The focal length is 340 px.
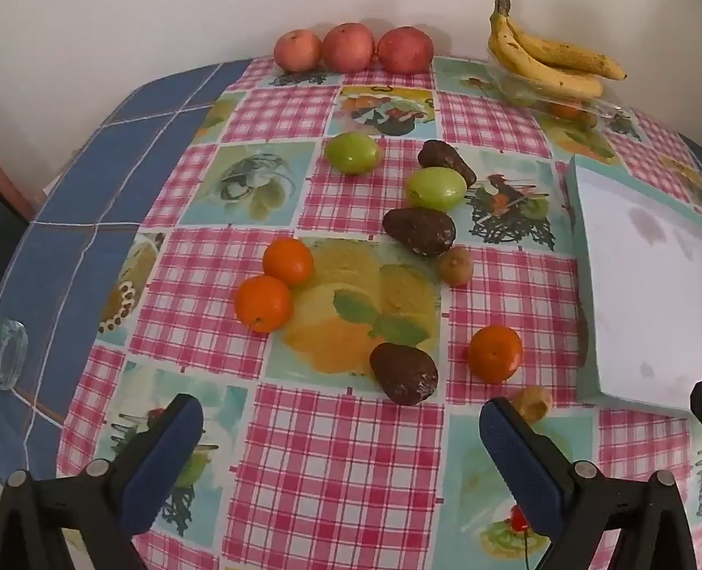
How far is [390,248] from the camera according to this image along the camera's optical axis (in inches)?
10.06

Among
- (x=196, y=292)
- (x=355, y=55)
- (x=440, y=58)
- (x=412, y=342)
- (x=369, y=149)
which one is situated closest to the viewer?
(x=412, y=342)

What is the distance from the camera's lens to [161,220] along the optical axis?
0.292 metres

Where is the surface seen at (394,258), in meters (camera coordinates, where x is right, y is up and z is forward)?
(0.033, 0.020, 0.251)

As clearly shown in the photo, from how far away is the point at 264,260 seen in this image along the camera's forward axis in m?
0.227

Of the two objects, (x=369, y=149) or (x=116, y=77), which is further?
(x=116, y=77)

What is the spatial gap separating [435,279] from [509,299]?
0.192 feet

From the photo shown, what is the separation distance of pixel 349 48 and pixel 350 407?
0.431m

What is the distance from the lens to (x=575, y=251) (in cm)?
24.4

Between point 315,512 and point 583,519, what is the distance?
0.164 m

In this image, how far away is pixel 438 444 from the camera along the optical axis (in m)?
0.184

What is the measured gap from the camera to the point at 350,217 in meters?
0.273

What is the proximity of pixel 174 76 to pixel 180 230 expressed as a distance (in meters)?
0.451

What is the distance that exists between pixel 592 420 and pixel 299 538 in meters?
0.213

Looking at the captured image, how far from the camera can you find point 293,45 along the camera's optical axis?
1.242 feet

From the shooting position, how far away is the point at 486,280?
0.237m

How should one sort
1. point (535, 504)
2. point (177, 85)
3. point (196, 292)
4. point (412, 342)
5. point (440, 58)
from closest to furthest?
point (535, 504)
point (412, 342)
point (196, 292)
point (440, 58)
point (177, 85)

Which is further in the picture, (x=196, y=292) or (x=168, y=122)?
(x=168, y=122)

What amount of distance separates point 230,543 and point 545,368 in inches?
9.47

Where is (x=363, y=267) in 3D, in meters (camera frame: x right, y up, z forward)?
(0.009, 0.013, 0.249)

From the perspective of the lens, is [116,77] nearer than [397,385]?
No

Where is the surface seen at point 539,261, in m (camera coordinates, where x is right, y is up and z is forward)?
(0.154, 0.021, 0.242)

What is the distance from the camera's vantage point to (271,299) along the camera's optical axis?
20.7 cm
